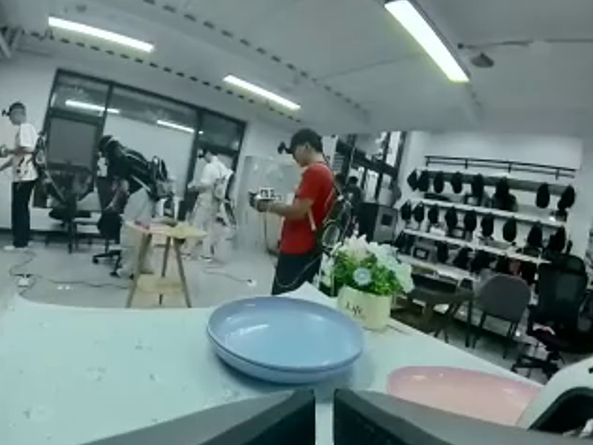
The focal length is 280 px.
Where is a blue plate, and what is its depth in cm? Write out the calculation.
Pixel: (297, 340)
Edges: (212, 339), (363, 339)
Size in pixels = 363 - 212 = 151 px
Actual size ≈ 24.5 cm
Depth = focal length · actual size / size in pixels = 280 · 24.5 / 151 = 45.4 cm
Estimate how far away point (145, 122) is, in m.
4.271
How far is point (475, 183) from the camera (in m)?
3.041
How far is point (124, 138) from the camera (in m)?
4.115
